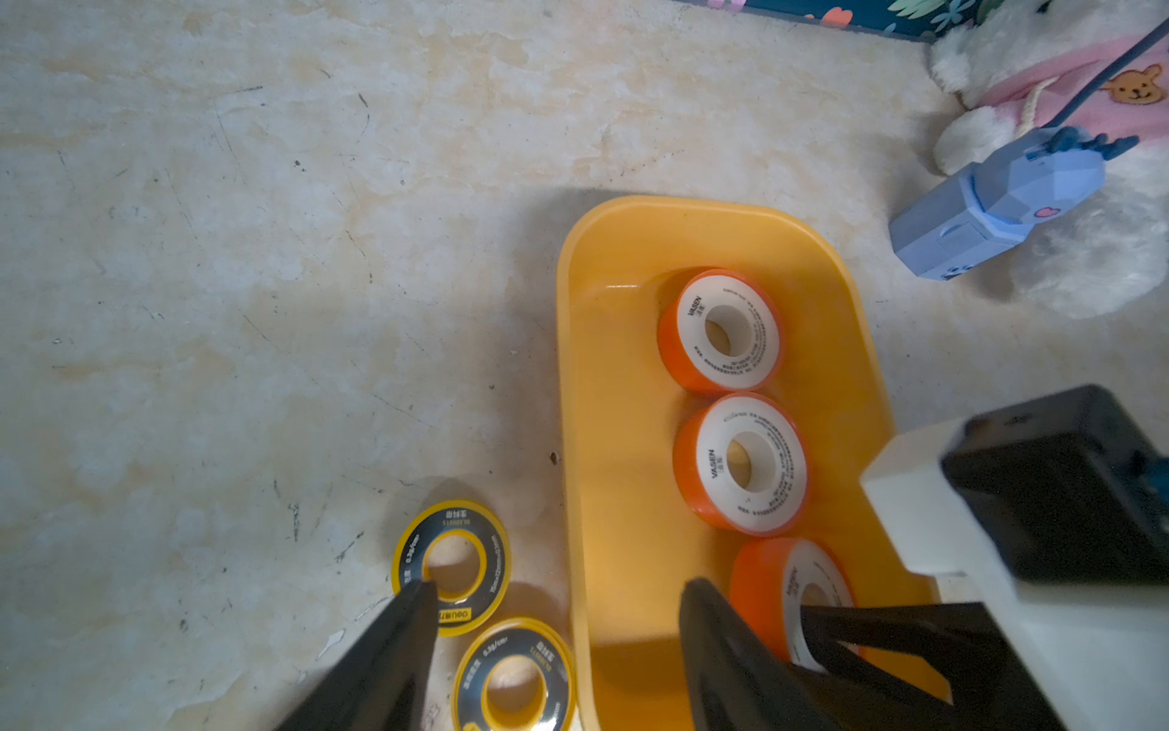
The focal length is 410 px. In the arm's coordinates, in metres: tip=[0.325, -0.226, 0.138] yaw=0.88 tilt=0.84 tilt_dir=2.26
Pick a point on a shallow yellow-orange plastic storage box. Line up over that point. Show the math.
Shallow yellow-orange plastic storage box: pixel (643, 242)
Spot straight below the gripper: (520, 558)
Error right in the image ≈ 0.059 m
Error up in the image ≈ 0.154 m
Image right, in the arm's axes = (cos(yaw), sin(yaw)) = (cos(0.88), sin(0.88)) = (0.637, 0.771)
Image up, in the arm's axes = (-sin(yaw), cos(yaw)) = (-0.771, 0.637)
Move = error right × image right + error up × image up = 0.059 × (0.637, 0.771) + 0.154 × (-0.771, 0.637) = (-0.081, 0.144) m
New position = tip + move = (0.325, -0.226) + (-0.081, 0.144) = (0.244, -0.082) m
Length of the move = √((-0.081)² + 0.144²) = 0.165 m
Lined up before the move (within 0.02 m)? 0.165 ≥ 0.02, so no
